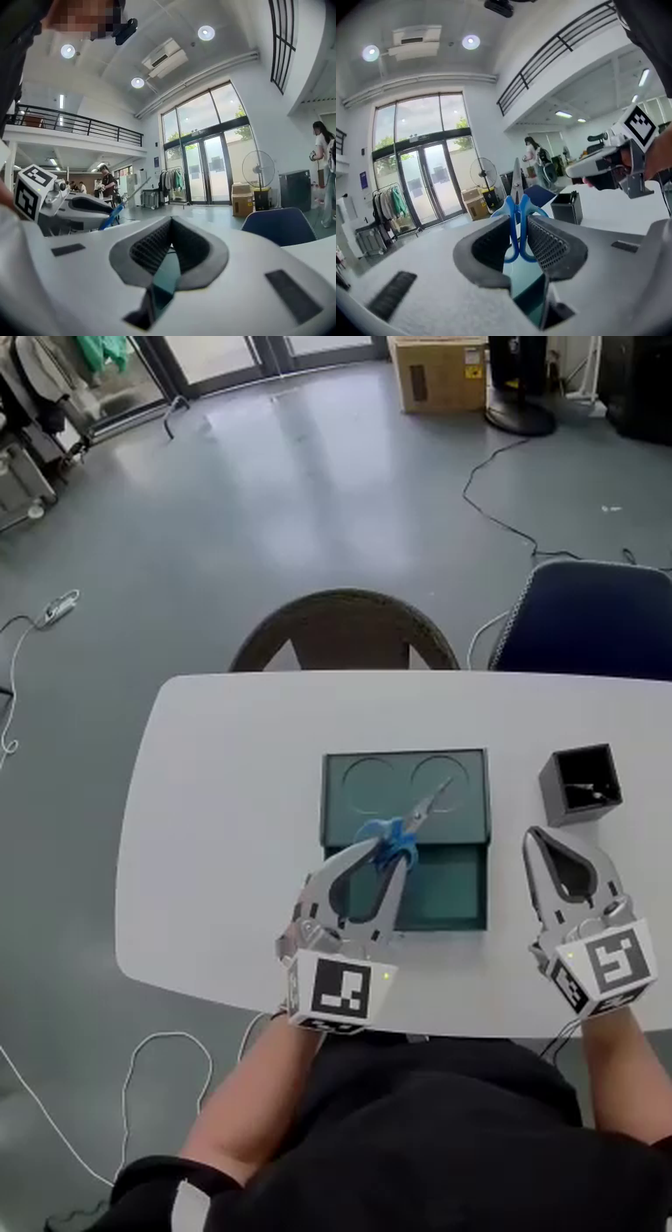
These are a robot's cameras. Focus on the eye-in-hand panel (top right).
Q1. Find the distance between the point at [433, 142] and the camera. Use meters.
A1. approx. 3.016 meters

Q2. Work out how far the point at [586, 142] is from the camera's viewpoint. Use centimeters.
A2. approx. 520.3 centimeters

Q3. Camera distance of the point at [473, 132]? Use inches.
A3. approx. 137.0 inches

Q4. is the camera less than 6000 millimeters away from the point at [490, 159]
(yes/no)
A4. yes

